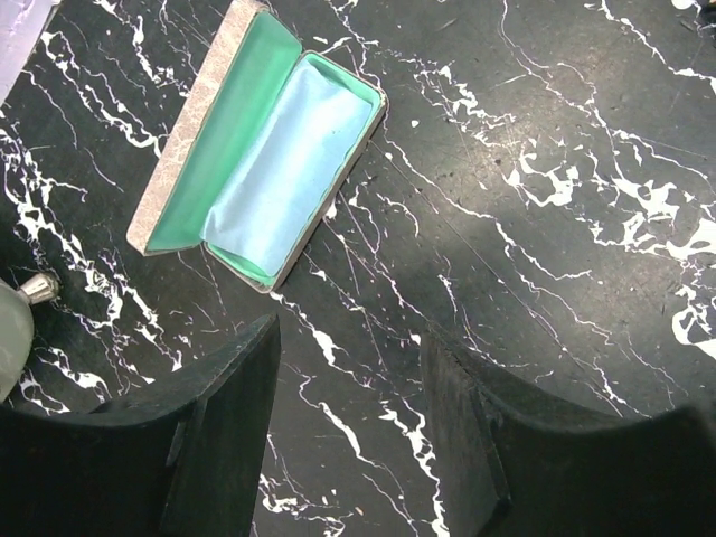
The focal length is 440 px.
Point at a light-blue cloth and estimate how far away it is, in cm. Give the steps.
Position in the image: (262, 212)
Opposite edges: (236, 254), (338, 84)
Size in the image = √((338 − 236)² + (254 − 84)²) = 198 px
Physical size ≈ 14.0 cm
Distance = focal length × physical size / size in the image = 440 × 14.0 / 198 = 31.1 cm
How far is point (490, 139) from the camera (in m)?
0.279
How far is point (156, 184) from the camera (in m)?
0.255
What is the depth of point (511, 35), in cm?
26.8
